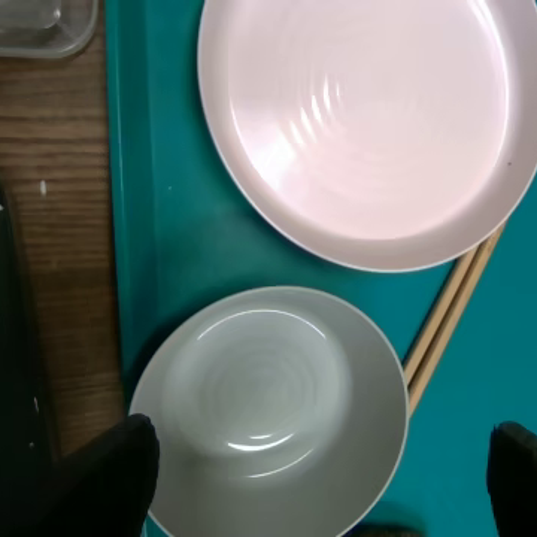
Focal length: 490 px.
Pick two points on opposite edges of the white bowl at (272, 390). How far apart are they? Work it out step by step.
Real size ≈ 12.0 cm
Opposite edges: (132, 412), (406, 412)
Apparent size = 406 − 132 = 274 px
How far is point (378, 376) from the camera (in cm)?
23.2
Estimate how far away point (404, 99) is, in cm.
25.6
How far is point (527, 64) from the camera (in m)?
0.264
